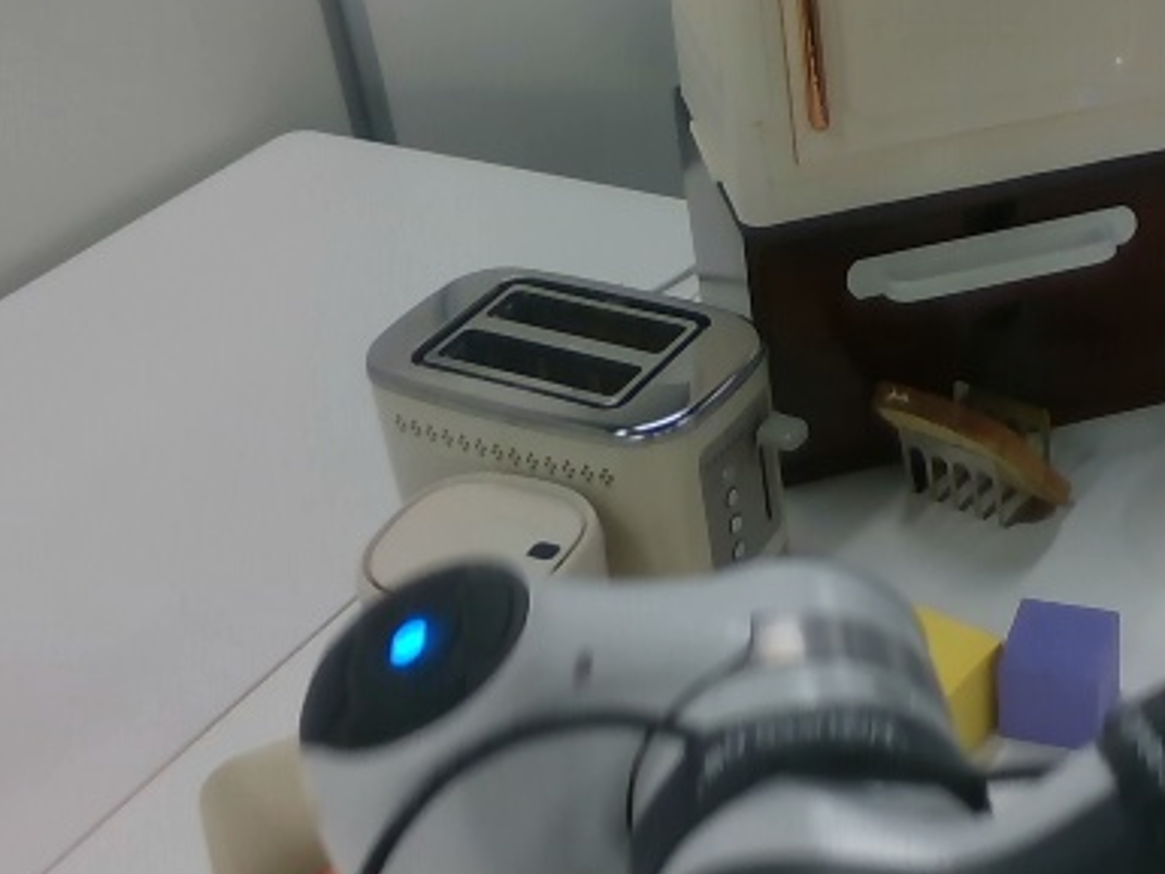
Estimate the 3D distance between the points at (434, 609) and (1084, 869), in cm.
18.7
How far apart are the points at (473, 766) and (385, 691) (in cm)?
3.1
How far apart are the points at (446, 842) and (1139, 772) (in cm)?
17.8
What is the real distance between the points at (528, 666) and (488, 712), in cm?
1.6
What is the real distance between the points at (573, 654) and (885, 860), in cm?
10.3
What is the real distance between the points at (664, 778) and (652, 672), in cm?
2.8
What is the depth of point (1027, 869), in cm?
42.4
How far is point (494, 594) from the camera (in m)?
0.492
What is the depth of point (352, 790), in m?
0.470
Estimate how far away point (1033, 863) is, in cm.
42.4
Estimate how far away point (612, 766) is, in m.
0.499
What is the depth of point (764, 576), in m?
0.528
